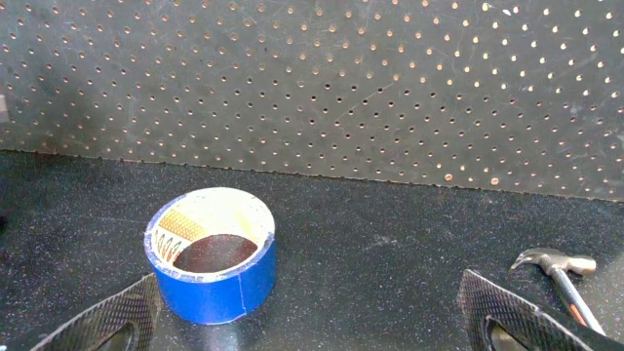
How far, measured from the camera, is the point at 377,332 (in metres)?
0.22

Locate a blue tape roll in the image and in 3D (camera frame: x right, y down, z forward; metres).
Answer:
(210,258), at (-0.085, 0.067, 0.265)

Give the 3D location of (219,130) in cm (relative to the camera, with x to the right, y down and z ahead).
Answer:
(-10.2, -5.4, 35.1)

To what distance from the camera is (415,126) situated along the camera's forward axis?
0.33m

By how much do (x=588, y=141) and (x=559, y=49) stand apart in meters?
0.11

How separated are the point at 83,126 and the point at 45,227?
0.433 feet

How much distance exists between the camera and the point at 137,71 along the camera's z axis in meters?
0.32

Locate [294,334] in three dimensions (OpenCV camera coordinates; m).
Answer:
(-0.012, 0.108, 0.219)

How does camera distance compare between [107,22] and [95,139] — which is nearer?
[107,22]

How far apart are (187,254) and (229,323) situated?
0.240 feet

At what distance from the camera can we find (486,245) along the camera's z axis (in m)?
0.29

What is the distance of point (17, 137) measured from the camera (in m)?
0.38

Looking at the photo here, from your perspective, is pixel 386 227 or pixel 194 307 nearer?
pixel 194 307

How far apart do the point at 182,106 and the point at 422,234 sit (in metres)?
0.28

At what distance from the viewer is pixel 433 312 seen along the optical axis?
0.774ft

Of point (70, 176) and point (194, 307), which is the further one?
point (70, 176)

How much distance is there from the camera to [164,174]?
358 mm

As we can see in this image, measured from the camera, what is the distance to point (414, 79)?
11.79 inches

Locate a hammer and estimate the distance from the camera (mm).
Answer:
[561,273], 250 mm
